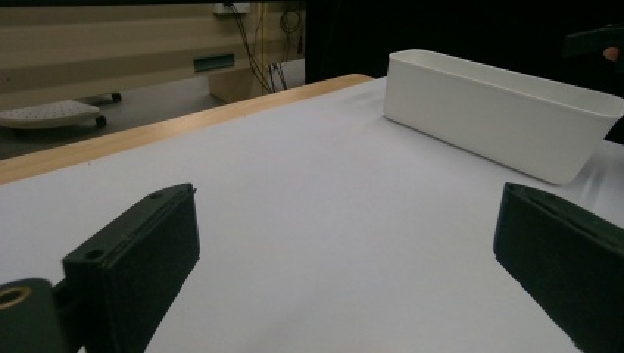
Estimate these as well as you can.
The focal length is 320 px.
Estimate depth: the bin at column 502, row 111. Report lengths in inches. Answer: 15.0 in
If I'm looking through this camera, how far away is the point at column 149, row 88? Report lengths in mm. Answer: 2164 mm
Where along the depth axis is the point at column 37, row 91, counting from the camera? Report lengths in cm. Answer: 113.1 cm
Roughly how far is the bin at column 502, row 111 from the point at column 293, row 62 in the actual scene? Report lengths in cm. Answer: 194.2 cm
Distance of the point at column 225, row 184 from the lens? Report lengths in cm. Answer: 33.7 cm
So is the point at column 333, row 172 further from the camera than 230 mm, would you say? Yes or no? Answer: Yes
